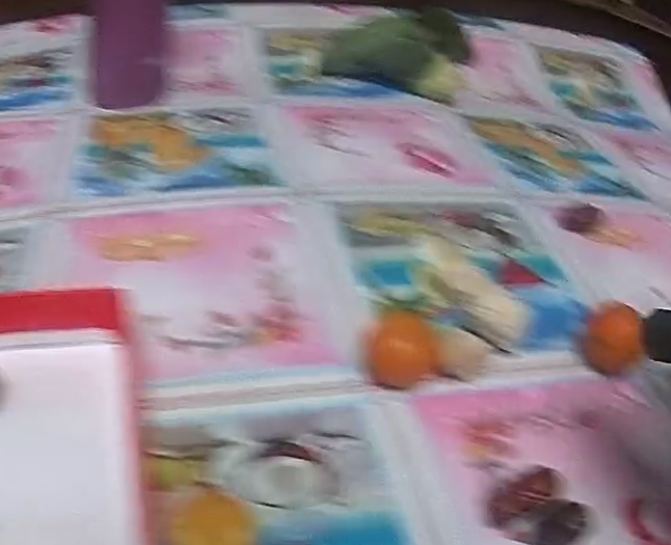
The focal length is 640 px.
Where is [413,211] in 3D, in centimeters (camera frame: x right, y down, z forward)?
(4.6, -3.7, 38.0)

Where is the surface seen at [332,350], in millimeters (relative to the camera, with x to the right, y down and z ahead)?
(-1, 34, 279)

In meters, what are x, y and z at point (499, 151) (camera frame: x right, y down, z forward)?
(0.125, -0.097, 0.480)

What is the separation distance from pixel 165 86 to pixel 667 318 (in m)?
0.400

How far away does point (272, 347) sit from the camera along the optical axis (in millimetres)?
276

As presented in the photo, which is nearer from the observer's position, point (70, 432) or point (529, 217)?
point (70, 432)

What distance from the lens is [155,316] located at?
0.282 metres

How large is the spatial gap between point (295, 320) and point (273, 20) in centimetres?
41.2

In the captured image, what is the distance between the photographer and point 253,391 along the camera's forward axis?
0.833 feet

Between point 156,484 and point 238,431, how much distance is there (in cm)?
3.9

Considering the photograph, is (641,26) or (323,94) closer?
(323,94)

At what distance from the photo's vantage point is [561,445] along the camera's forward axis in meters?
0.251

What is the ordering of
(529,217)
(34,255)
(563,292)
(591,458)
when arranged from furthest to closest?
1. (529,217)
2. (563,292)
3. (34,255)
4. (591,458)

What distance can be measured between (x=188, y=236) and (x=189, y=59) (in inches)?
10.91

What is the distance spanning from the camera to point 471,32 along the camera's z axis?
64.1cm

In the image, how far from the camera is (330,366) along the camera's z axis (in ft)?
0.888

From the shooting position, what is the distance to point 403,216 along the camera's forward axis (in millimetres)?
374

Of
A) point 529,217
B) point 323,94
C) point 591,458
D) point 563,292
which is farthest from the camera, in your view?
point 323,94

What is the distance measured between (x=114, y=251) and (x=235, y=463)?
0.474 ft

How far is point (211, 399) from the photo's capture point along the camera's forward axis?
0.247 m

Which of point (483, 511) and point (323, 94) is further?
point (323, 94)

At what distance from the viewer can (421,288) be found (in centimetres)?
32.4

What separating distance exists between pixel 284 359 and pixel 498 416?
9.4 centimetres
